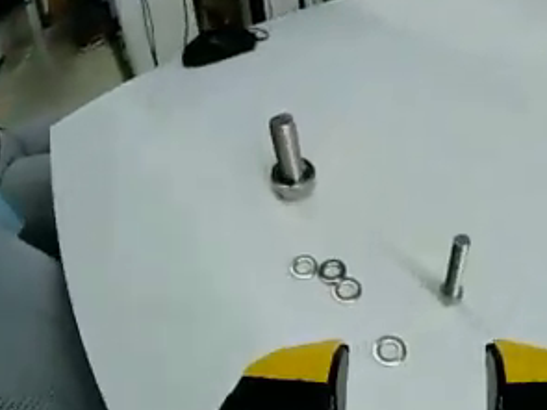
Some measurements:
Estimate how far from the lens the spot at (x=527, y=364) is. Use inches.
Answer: About 3.2 in
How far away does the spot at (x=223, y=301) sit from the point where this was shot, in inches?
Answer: About 10.3 in
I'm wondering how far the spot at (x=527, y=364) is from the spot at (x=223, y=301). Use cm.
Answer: About 20.7 cm
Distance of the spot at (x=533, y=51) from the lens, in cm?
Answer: About 41.4 cm
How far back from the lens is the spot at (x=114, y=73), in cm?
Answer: About 262.0 cm
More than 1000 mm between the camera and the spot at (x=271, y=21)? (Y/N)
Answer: N
